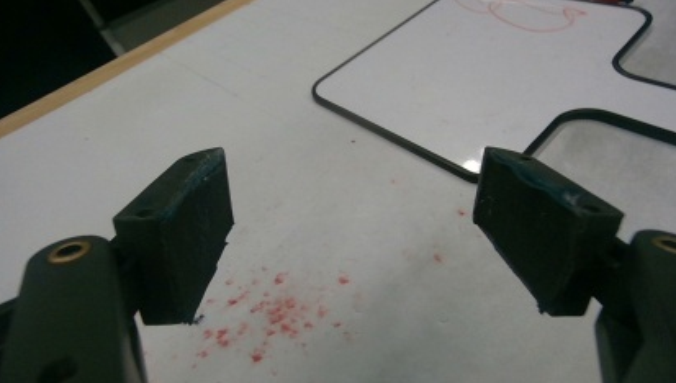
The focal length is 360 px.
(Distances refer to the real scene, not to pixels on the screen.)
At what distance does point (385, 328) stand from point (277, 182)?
10.8 centimetres

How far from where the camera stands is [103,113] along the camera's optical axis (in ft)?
1.021

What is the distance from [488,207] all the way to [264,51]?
0.290 meters

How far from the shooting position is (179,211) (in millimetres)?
76

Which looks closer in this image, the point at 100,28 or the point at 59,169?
the point at 59,169

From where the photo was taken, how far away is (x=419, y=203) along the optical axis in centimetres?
18.8

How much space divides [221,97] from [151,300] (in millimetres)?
248

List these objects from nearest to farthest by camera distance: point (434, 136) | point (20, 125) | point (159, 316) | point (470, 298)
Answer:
point (159, 316) < point (470, 298) < point (434, 136) < point (20, 125)

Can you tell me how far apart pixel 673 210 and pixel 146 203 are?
21.1 centimetres

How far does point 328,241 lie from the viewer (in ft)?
0.600

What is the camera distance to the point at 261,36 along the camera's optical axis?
1.162ft

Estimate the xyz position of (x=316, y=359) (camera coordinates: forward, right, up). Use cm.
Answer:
(14.7, -0.9, -7.0)

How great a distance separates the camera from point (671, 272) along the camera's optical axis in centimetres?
6.3

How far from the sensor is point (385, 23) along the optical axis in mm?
323

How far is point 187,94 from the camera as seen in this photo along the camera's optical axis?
0.307m

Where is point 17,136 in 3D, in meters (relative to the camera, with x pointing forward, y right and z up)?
(0.312, -0.288, 0.049)

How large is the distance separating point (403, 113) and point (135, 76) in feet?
0.910

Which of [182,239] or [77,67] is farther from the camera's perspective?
[77,67]

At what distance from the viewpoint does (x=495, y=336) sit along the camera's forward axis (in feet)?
0.462

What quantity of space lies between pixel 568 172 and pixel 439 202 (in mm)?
68

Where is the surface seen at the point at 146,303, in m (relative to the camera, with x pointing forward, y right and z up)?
(0.075, -0.041, -0.024)

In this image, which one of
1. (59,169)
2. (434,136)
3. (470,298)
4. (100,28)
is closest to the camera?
(470,298)

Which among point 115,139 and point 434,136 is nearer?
point 434,136
